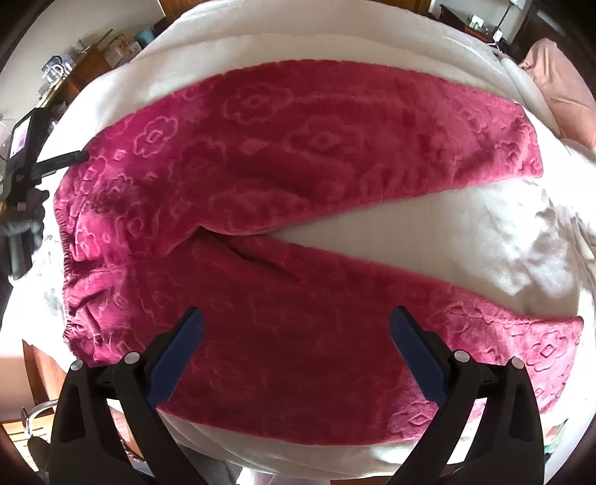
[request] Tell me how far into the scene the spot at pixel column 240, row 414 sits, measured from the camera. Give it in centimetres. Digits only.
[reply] 22.1
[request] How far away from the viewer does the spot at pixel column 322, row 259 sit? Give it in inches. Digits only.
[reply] 9.0
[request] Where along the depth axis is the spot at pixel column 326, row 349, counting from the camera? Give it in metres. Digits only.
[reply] 0.221
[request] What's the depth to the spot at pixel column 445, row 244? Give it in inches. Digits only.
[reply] 9.3
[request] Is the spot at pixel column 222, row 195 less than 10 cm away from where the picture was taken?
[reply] no
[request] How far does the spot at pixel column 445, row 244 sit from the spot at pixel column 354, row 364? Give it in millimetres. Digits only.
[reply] 171
